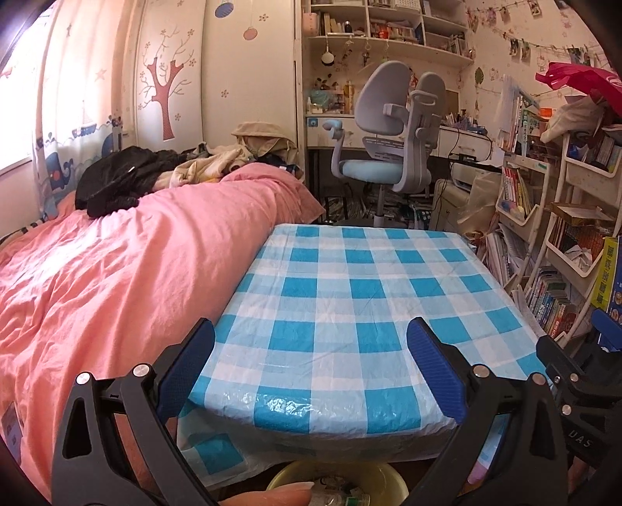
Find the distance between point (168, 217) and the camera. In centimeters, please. About 55.0 centimeters.
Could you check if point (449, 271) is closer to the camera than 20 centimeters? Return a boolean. False
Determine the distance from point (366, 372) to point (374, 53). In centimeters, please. About 188.2 centimeters.
